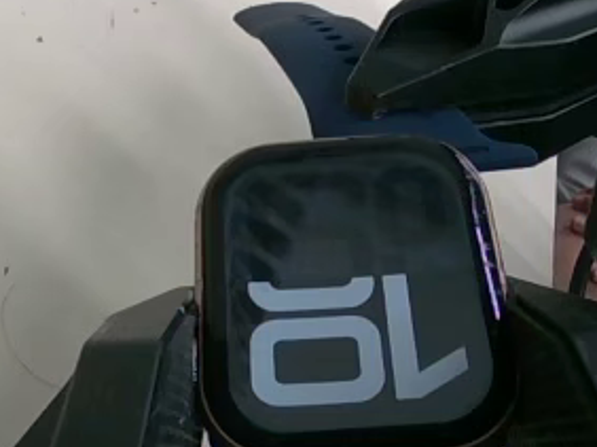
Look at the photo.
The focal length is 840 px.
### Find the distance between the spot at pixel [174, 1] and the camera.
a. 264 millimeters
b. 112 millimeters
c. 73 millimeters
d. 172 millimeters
a

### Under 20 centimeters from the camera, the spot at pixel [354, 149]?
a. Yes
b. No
a

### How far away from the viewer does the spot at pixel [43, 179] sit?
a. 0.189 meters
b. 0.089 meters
a

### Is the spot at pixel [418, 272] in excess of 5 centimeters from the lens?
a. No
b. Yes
b

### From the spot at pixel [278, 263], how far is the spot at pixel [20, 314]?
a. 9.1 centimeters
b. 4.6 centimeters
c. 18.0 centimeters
a

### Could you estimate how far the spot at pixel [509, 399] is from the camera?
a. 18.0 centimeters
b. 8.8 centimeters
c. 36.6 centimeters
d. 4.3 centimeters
b

